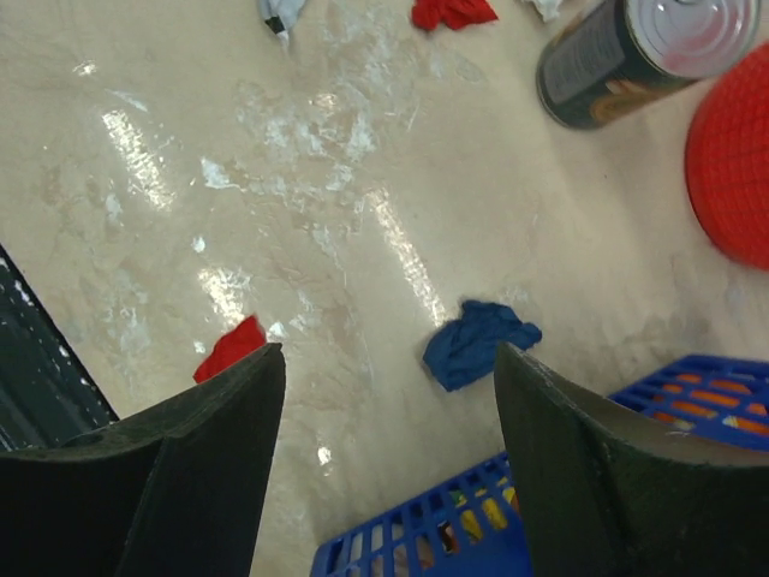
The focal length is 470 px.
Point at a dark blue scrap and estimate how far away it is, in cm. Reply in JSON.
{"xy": [460, 354], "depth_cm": 32.6}
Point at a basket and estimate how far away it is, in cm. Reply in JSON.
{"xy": [460, 529], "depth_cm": 28.2}
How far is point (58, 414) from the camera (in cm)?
31.2
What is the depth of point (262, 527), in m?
0.341
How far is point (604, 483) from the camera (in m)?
0.072
